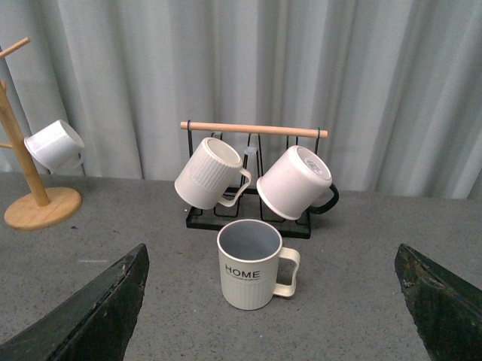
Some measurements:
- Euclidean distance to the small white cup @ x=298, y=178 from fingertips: 35 cm
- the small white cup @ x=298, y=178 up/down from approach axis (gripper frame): down 15 cm
